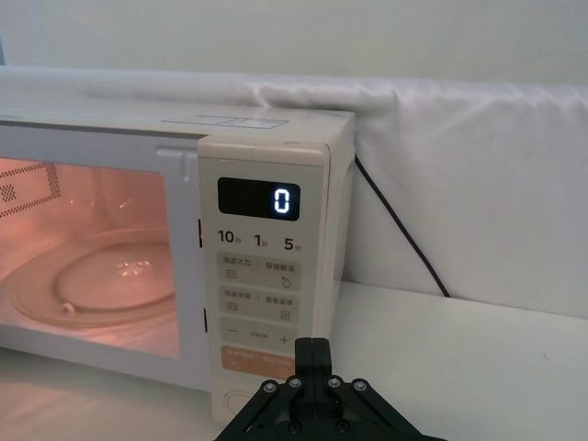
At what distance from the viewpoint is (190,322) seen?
10.75 inches

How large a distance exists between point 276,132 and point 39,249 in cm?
41.5

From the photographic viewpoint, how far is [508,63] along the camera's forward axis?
502mm

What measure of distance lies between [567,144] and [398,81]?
21.0 cm

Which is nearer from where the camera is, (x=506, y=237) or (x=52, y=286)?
(x=52, y=286)

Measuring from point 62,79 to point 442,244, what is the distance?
62.0 centimetres

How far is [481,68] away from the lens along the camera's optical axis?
0.513 m

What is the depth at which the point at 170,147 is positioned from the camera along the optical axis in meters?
0.224

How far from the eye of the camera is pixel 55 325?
356 mm

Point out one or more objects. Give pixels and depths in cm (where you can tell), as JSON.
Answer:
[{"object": "control panel", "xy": [262, 294], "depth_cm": 24.6}, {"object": "black cable", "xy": [399, 223]}, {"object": "white cloth backdrop", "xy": [478, 175], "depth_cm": 45.6}, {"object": "display", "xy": [273, 198], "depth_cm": 22.0}]

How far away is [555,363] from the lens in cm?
41.1

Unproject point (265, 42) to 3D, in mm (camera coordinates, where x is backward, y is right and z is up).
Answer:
(-581, -46, 291)

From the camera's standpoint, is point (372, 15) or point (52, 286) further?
point (372, 15)

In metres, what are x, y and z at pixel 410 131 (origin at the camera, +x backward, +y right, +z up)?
(-0.457, 0.148, 0.115)

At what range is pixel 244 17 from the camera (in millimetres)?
576

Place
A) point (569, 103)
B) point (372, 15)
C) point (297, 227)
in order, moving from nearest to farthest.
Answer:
point (297, 227)
point (569, 103)
point (372, 15)

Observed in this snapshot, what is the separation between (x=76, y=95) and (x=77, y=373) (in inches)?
15.81

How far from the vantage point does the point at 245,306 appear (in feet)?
0.828
